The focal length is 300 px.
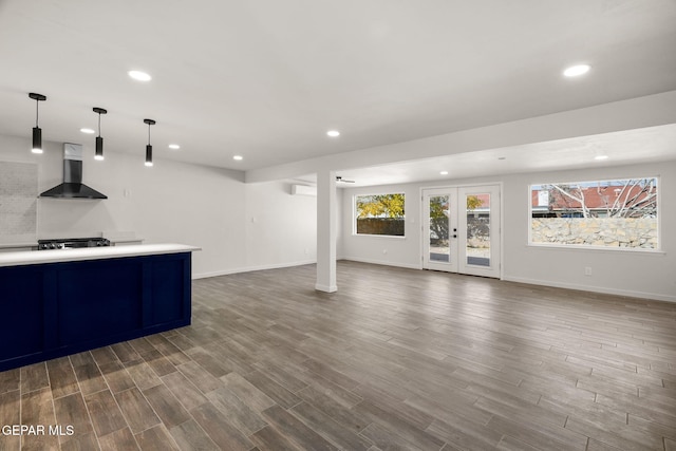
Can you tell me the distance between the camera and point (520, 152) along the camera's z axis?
4367mm

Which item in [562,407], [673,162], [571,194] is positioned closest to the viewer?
[562,407]

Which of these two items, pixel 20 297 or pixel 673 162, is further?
pixel 673 162

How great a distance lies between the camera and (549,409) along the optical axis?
214cm

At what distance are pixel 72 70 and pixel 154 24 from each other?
1189mm

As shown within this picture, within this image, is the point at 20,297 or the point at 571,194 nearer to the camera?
the point at 20,297

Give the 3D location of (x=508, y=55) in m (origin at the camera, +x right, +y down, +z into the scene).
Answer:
(1.27, -1.27, 2.22)

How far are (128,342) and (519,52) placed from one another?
4.62 m

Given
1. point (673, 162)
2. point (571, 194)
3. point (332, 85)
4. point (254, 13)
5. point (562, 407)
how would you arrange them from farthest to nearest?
1. point (571, 194)
2. point (673, 162)
3. point (332, 85)
4. point (562, 407)
5. point (254, 13)

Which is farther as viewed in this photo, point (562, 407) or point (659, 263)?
point (659, 263)

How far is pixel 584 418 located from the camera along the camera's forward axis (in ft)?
6.68

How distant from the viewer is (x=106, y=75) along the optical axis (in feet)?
8.39

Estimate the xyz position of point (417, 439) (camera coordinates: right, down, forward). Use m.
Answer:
(0.49, 1.32, 1.83)

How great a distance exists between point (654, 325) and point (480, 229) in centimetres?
364

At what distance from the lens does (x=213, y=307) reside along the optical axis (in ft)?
14.9

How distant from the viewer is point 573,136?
10.8 feet

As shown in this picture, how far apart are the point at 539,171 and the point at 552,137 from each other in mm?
3356

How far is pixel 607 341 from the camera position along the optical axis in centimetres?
336

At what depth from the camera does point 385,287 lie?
594 centimetres

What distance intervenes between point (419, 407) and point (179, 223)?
5960 mm

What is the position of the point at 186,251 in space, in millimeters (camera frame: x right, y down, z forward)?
(-1955, 341, 3850)

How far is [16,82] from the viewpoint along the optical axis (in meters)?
2.69

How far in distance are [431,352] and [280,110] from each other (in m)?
3.07
